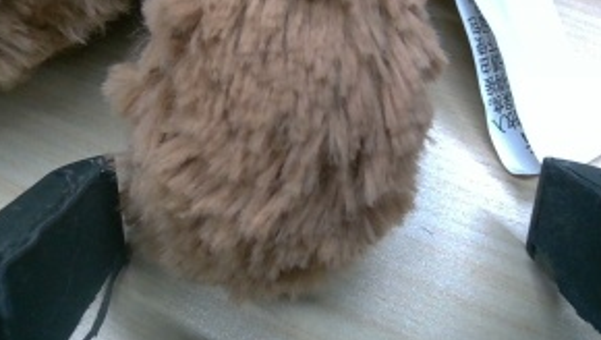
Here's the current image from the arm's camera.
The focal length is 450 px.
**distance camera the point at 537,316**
Approximately 11.1 centimetres.

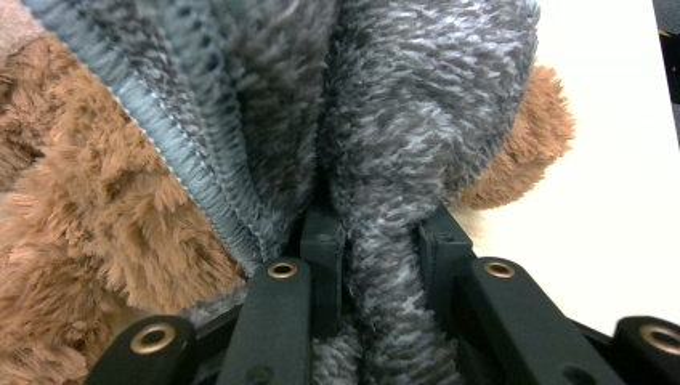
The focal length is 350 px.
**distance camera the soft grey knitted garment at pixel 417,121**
Approximately 7.6 centimetres.

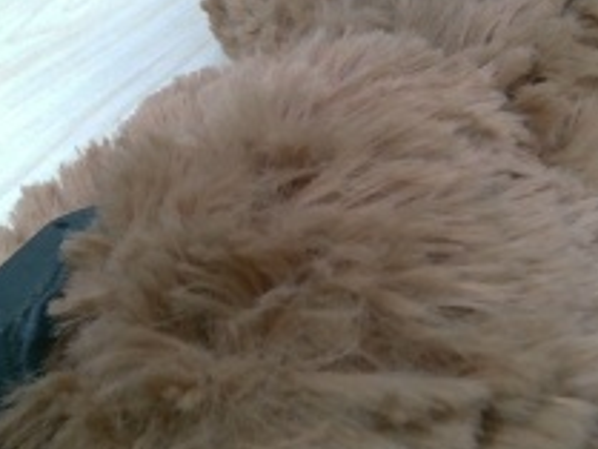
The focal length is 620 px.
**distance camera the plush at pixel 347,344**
Approximately 6.3 centimetres.

